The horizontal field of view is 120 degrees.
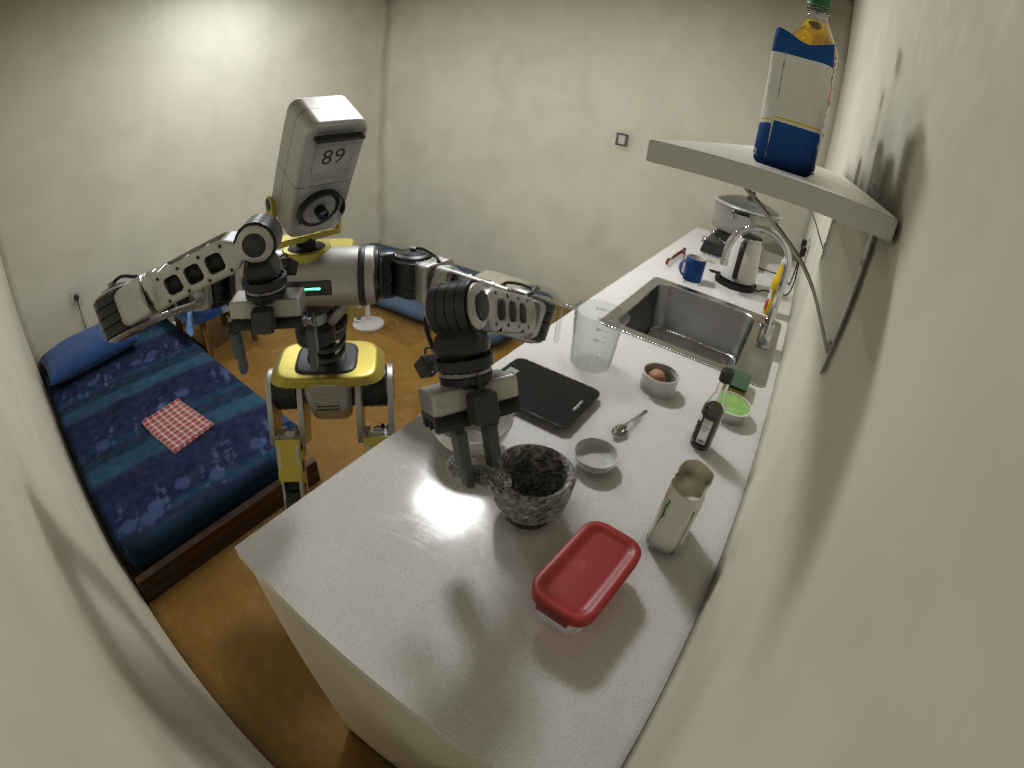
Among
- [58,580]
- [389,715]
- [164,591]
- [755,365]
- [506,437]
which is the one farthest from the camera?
[164,591]

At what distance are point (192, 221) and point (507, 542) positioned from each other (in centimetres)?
324.9

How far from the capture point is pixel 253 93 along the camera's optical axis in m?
2.66

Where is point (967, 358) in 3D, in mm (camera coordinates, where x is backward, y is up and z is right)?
(-140, 11, 189)

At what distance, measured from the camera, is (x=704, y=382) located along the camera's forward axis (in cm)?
116.7

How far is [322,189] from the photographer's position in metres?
0.78

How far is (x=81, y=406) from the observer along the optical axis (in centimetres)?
179.2

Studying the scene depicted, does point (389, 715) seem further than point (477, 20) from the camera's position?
No

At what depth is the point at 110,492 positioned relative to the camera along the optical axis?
1.43 metres

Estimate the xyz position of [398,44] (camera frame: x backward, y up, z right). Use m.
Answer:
(-3.293, 2.805, -0.938)

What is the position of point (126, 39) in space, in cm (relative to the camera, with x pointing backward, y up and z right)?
(-171.8, 202.7, -226.9)

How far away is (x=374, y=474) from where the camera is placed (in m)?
0.81

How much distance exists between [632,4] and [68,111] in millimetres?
3409

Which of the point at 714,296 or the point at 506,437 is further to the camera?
the point at 714,296

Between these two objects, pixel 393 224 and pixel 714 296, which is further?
pixel 393 224

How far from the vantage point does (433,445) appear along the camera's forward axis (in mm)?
891

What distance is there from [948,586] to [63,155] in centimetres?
346.0

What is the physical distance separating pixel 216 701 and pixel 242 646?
22.2 cm

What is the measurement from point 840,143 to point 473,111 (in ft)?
8.94

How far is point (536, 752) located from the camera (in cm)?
45.8

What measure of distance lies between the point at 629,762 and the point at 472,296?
0.56 meters

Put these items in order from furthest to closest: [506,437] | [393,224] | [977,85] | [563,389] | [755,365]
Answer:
[393,224] > [755,365] > [563,389] > [506,437] > [977,85]

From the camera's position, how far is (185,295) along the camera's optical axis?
0.59 meters
